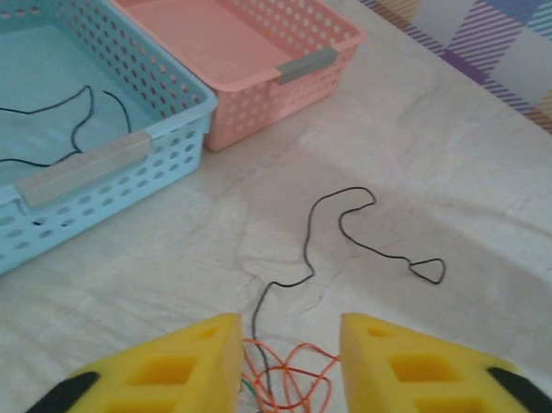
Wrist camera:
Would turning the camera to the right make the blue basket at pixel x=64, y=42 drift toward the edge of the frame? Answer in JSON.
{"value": "yes"}
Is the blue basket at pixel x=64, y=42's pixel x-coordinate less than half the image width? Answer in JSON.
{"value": "yes"}
